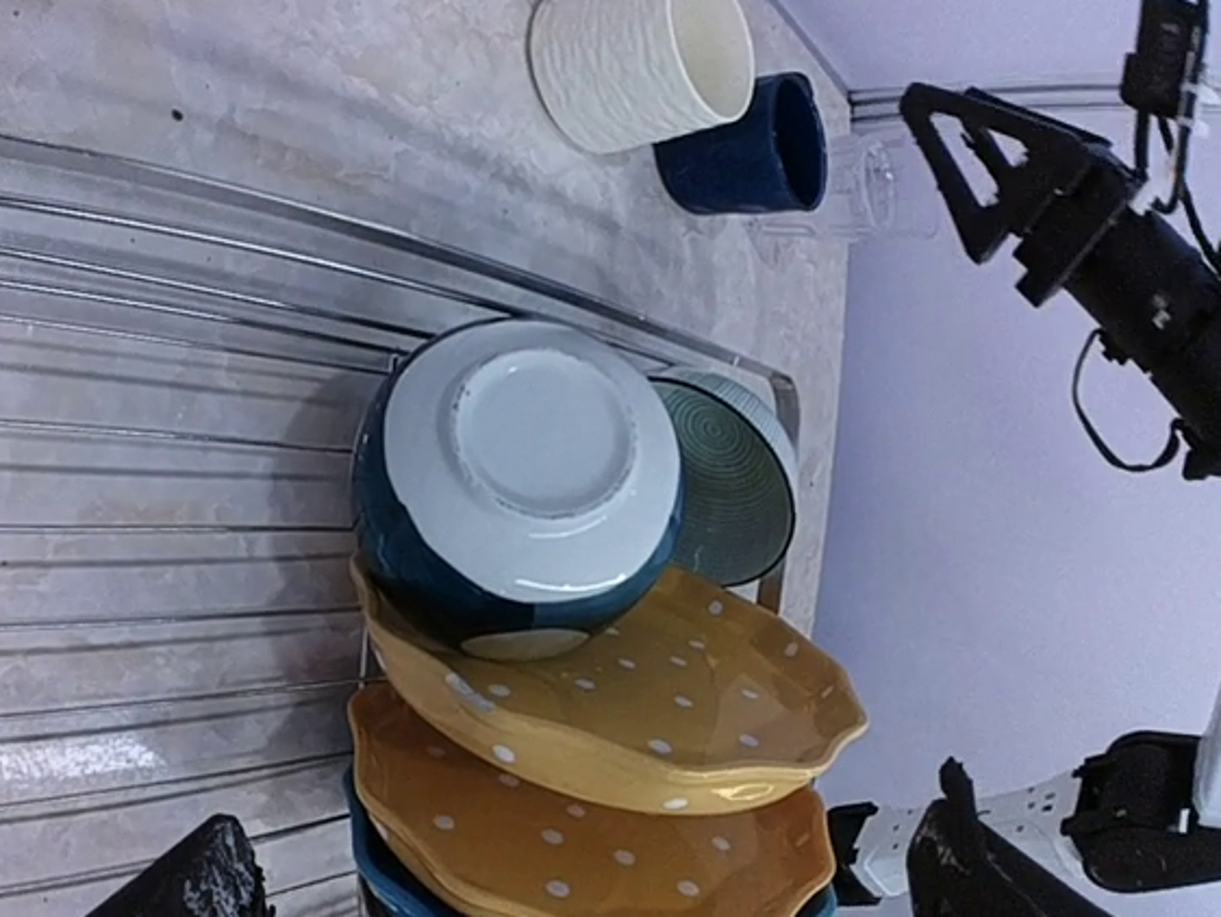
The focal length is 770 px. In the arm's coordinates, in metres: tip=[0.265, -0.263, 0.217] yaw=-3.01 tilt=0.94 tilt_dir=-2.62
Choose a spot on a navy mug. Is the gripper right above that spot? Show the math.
Navy mug: at (759, 164)
Spot straight below the gripper: (87, 586)
Gap right in the picture ≈ 0.340 m
Gap up in the picture ≈ 0.185 m
Picture right, in the arm's axes = (cos(yaw), sin(yaw)) = (cos(-3.01), sin(-3.01)) = (-0.991, -0.131)
Picture up, in the arm's axes = (-sin(yaw), cos(yaw)) = (0.131, -0.991)
Move = gap right × picture right + gap up × picture up = 0.340 × (-0.991, -0.131) + 0.185 × (0.131, -0.991) = (-0.313, -0.228) m
Target = tip + move = (0.265, -0.263) + (-0.313, -0.228) = (-0.048, -0.491) m
Distance to move = √((-0.313)² + (-0.228)²) = 0.387 m
Lined up (within 0.02 m)? 0.387 ≥ 0.02, so no
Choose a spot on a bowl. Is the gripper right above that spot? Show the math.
Bowl: at (518, 487)
Spot straight below the gripper: (87, 586)
Gap right in the picture ≈ 0.088 m
Gap up in the picture ≈ 0.033 m
Picture right, in the arm's axes = (cos(yaw), sin(yaw)) = (cos(-3.01), sin(-3.01)) = (-0.991, -0.131)
Picture up, in the arm's axes = (-sin(yaw), cos(yaw)) = (0.131, -0.991)
Move = gap right × picture right + gap up × picture up = 0.088 × (-0.991, -0.131) + 0.033 × (0.131, -0.991) = (-0.083, -0.044) m
Target = tip + move = (0.265, -0.263) + (-0.083, -0.044) = (0.182, -0.307) m
Distance to move = √((-0.083)² + (-0.044)²) = 0.094 m
Lined up (within 0.02 m)? 0.094 ≥ 0.02, so no
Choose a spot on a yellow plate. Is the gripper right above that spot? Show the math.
Yellow plate: at (592, 881)
Spot straight below the gripper: (87, 586)
Gap right in the picture ≈ 0.101 m
Gap up in the picture ≈ -0.101 m
Picture right, in the arm's axes = (cos(yaw), sin(yaw)) = (cos(-3.01), sin(-3.01)) = (-0.991, -0.131)
Picture up, in the arm's axes = (-sin(yaw), cos(yaw)) = (0.131, -0.991)
Move = gap right × picture right + gap up × picture up = 0.101 × (-0.991, -0.131) + (-0.101) × (0.131, -0.991) = (-0.113, 0.087) m
Target = tip + move = (0.265, -0.263) + (-0.113, 0.087) = (0.152, -0.176) m
Distance to move = √((-0.113)² + 0.087²) = 0.143 m
Lined up (within 0.02 m)? 0.143 ≥ 0.02, so no
